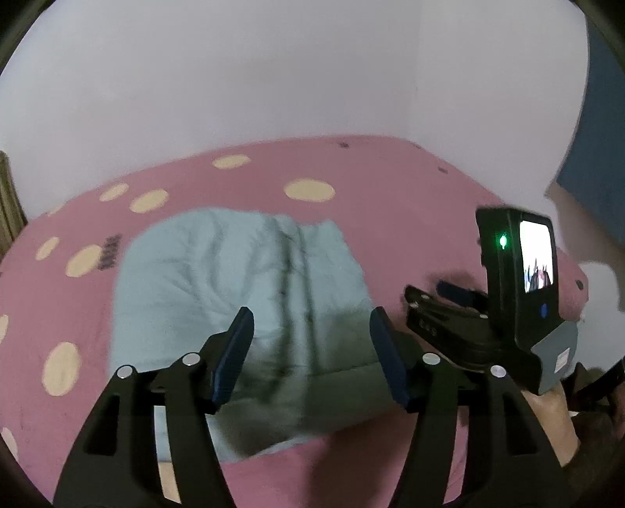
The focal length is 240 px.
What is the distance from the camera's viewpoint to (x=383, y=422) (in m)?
0.17

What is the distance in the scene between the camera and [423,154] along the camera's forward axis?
31.61 inches

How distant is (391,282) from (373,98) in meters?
0.87

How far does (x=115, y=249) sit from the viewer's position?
1.164 ft

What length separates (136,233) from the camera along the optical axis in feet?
1.28

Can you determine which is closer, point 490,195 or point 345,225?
point 345,225

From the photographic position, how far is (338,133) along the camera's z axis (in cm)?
89.0

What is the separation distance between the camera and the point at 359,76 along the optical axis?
2.455 ft

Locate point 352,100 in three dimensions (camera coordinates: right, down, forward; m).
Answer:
(0.164, -0.613, 0.811)

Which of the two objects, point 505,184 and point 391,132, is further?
point 391,132

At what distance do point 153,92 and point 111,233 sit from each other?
514 millimetres

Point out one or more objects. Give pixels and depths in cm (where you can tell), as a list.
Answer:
- jacket [242,297]
- bed [390,202]: 47.9 cm

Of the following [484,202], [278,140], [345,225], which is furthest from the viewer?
[278,140]

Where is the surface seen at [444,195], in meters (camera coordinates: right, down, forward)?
(0.333, -0.145, 0.526)

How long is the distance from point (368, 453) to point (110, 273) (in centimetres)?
45.3

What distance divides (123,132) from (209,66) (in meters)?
0.37

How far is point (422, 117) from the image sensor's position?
0.87 metres

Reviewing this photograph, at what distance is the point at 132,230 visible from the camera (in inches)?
15.69
